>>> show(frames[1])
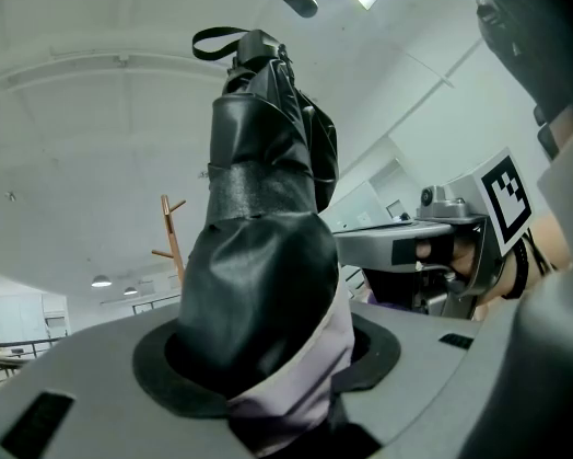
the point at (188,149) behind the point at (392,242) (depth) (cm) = 222
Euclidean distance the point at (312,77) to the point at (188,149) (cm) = 237
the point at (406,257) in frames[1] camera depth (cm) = 11
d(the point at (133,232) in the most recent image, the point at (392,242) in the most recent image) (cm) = 537
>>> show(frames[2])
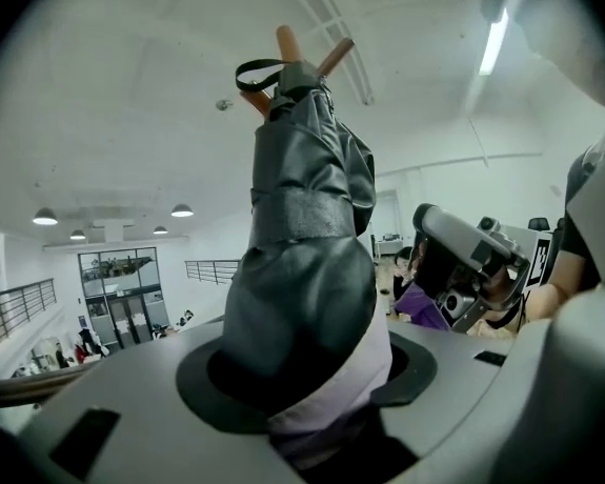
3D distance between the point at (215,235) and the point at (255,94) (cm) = 514
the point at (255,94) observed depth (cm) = 11
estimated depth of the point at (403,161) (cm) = 196
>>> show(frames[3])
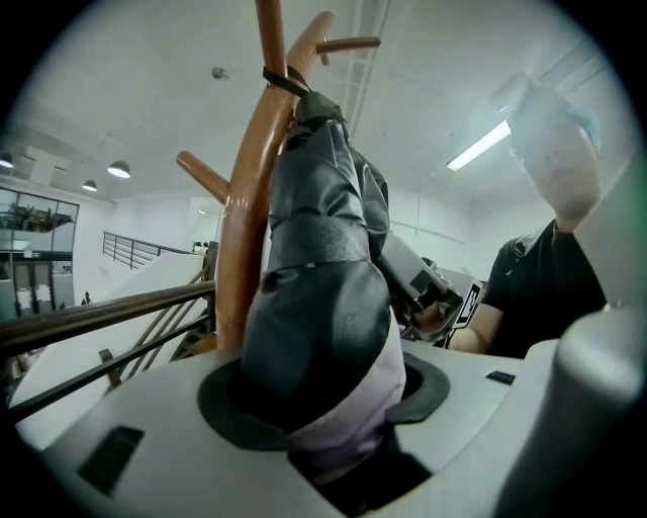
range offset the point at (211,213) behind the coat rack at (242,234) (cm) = 338
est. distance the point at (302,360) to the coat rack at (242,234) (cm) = 9
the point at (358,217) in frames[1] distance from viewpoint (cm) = 440
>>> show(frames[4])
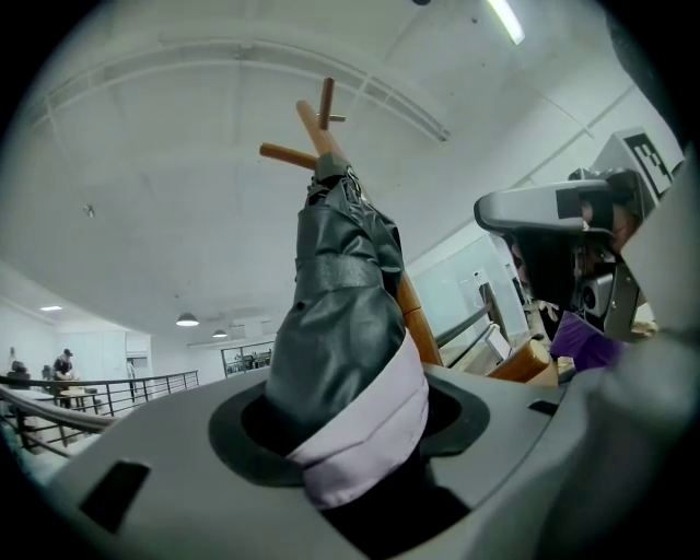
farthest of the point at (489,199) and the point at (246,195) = point at (246,195)
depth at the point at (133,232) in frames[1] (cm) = 343
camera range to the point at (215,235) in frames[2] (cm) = 452
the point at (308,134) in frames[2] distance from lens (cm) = 9
